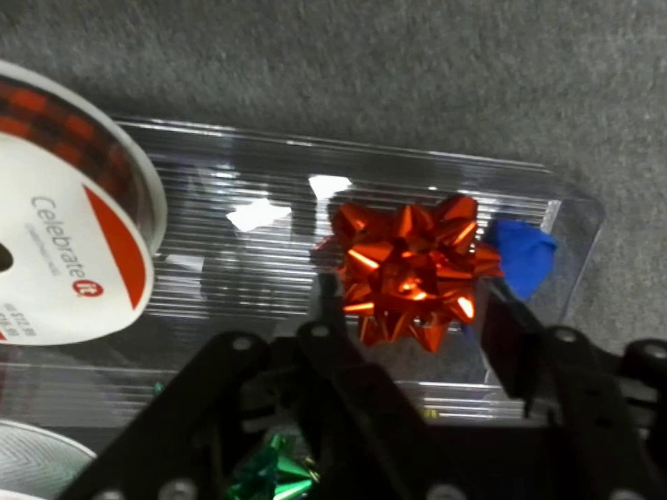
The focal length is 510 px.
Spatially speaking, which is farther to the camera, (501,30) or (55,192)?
(501,30)

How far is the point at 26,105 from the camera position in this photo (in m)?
0.122

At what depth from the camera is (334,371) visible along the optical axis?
0.336ft

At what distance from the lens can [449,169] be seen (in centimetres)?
19.6

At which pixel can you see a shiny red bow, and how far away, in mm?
(406, 257), 175 mm

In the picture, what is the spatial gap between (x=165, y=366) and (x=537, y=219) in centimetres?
17.0

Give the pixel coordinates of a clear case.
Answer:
(268,144)

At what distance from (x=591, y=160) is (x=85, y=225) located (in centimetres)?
18.5

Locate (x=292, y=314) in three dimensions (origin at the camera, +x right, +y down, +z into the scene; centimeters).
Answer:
(-1.8, 2.7, 21.7)

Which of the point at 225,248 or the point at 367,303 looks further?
the point at 225,248

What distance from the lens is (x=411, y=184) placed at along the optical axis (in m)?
0.197

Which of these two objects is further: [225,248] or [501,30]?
[225,248]

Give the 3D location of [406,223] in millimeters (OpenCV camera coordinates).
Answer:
(25, -9, 174)

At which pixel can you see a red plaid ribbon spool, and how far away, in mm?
(10, 242), 138 mm

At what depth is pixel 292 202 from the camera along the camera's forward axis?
194 mm

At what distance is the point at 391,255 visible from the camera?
0.174 m

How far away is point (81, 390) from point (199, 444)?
104mm

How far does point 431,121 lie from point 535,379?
0.101 m

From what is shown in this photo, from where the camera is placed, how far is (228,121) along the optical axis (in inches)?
7.07

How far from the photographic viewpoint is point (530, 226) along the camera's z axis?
8.19 inches
